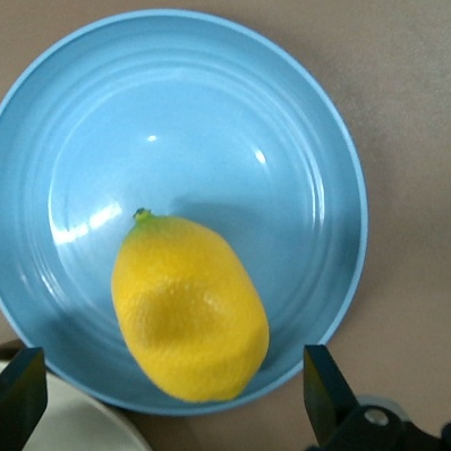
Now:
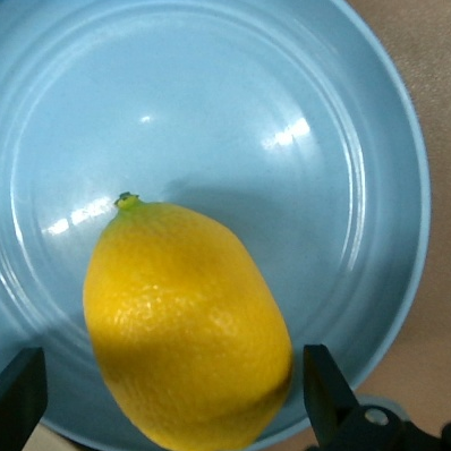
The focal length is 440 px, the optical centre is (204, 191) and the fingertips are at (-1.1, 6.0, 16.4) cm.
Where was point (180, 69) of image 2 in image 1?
[181, 111]
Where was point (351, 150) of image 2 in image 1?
[313, 173]
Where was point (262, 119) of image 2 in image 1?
[244, 149]
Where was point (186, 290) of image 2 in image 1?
[188, 279]
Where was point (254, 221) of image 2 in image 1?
[240, 227]
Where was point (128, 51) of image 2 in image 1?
[140, 97]
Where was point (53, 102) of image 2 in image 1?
[82, 136]
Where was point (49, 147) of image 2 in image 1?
[78, 172]
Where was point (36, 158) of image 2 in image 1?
[68, 180]
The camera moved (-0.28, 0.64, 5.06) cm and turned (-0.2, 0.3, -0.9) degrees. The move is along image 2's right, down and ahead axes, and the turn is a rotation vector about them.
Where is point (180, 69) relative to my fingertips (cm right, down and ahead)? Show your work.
In image 1: (181, 111)
Lens distortion: small
Without the rotation = (181, 111) rotated by (0.2, -0.3, 0.9) degrees = (180, 109)
Shift in y = 109 - 69 = 40 px
Pixels from centre = 109 - 191 = -82 px
Depth = (focal length × move down - pixels from centre × move ahead) / shift = (440 × 0.64 - (-82) × 5.06) / 40 = (281.6 - (-414.92)) / 40 = 696.52 / 40 = 17.4 cm
Right of the camera = (x - centre x) × depth / focal length = (180 - 204) × 17.4 / 440 = -0.9 cm
Down from the camera = (y - centre y) × depth / focal length = (69 - 191) × 17.4 / 440 = -4.8 cm
From the fingertips = (right, down, depth) - fingertips = (-0.9, -4.8, 17.4) - (-1.1, 6.0, 16.4) = (0.2, -10.8, 1.0) cm
Between the fingers? no
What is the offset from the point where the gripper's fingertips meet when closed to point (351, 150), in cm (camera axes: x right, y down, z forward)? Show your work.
In image 1: (313, 173)
Lens distortion: small
Without the rotation = (313, 173) rotated by (0.2, -0.3, 0.9) degrees = (311, 173)
Shift in x = 311 - 351 = -40 px
Pixels from centre = 311 - 204 = 107 px
Depth = (focal length × move right - pixels from centre × move ahead) / shift = (440 × (-0.28) - 107 × 5.06) / (-40) = (-123.2 - 541.42) / (-40) = -664.62 / (-40) = 16.6 cm
Right of the camera = (x - centre x) × depth / focal length = (351 - 204) × 16.6 / 440 = 5.5 cm
Down from the camera = (y - centre y) × depth / focal length = (150 - 191) × 16.6 / 440 = -1.5 cm
From the fingertips = (right, down, depth) - fingertips = (5.5, -1.5, 16.6) - (-1.1, 6.0, 16.4) = (6.6, -7.5, 0.2) cm
Between the fingers? no
